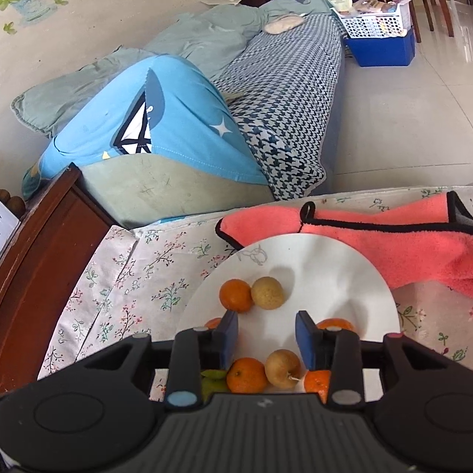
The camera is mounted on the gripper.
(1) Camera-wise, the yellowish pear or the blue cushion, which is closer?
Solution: I'd say the yellowish pear.
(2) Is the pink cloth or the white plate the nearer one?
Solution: Should be the pink cloth.
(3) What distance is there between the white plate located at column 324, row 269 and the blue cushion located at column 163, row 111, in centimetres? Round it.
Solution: roughly 25 centimeters
